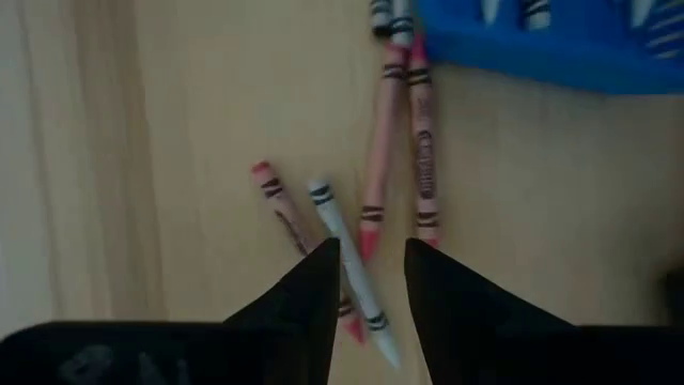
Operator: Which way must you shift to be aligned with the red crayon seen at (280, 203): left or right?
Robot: That's left.
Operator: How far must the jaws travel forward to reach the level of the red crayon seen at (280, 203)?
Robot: About 4.5 cm.
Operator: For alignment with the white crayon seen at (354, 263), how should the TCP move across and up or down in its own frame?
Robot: In gripper coordinates, pointing the fingers straight at the white crayon seen at (354, 263) calls for a shift of 0.6 cm to the left and 2.5 cm down.
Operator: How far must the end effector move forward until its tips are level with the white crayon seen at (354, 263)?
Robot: The white crayon seen at (354, 263) is 3.8 cm ahead.
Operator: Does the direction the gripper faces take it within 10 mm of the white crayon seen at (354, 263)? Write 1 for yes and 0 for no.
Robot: 0
